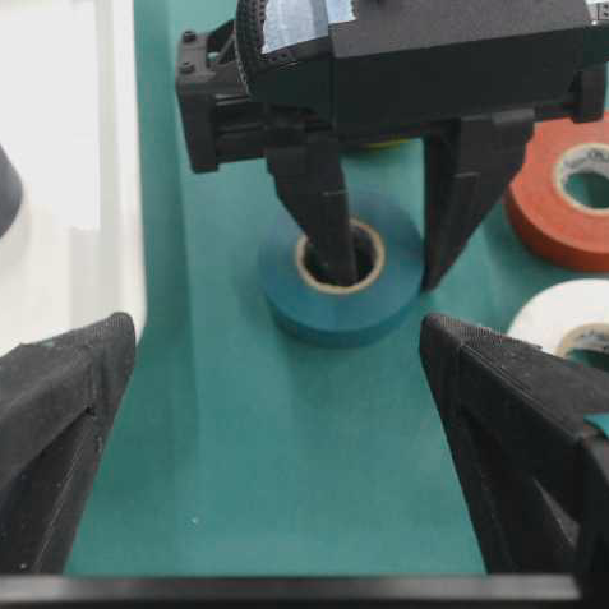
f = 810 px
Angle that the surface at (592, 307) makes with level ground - 1 deg
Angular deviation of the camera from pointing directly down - 26 deg
